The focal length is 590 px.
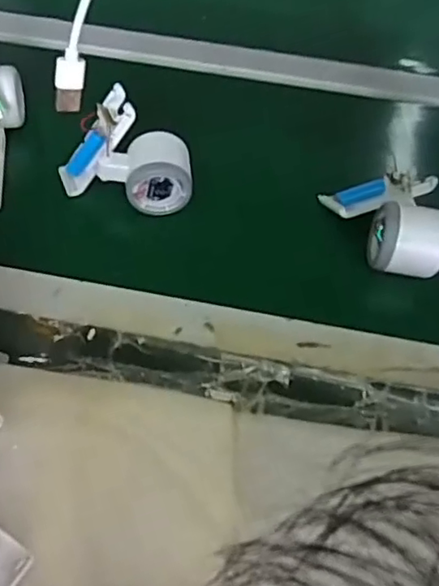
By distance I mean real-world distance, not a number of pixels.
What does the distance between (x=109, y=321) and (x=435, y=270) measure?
275 mm

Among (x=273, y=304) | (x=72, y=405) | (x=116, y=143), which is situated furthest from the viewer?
(x=273, y=304)

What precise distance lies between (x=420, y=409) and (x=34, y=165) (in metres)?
0.409

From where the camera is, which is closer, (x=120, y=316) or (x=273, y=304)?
(x=120, y=316)

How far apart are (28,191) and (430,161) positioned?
1.717ft

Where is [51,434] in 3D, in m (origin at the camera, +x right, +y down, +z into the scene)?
(-0.117, 0.099, 0.405)

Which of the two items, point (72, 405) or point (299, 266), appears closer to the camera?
point (72, 405)

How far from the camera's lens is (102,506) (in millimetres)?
384

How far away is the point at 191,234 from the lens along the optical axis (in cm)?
58.6

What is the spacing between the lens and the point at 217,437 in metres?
0.425

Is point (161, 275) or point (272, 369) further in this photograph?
point (161, 275)

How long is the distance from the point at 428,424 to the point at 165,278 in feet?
0.898

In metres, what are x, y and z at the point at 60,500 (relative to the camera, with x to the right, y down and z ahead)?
(-0.106, 0.138, 0.384)

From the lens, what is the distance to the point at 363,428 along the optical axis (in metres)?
0.449

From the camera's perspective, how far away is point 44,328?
1.545 ft

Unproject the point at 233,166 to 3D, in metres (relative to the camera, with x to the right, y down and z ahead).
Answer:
(0.013, -0.126, 0.595)

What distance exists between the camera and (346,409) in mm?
460

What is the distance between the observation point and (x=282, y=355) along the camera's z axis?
476 millimetres

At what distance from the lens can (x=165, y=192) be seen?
1.748 ft

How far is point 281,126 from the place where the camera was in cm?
60.5

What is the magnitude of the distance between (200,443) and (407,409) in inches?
6.40

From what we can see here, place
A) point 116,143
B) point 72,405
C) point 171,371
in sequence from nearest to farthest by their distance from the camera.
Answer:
point 72,405 → point 171,371 → point 116,143

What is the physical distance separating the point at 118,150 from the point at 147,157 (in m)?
0.027
